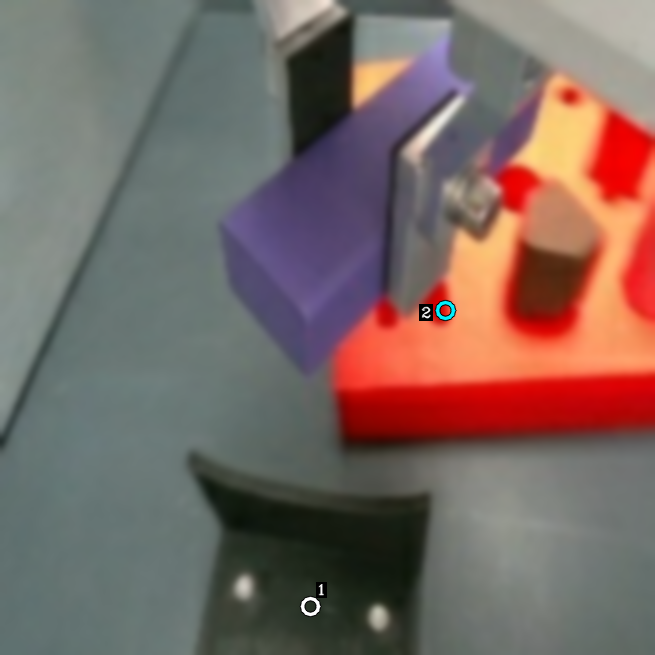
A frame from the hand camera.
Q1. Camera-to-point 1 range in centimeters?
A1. approximately 28.8 cm

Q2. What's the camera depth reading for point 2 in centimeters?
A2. approximately 32.3 cm

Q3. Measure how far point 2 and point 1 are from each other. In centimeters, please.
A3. approximately 15.2 cm

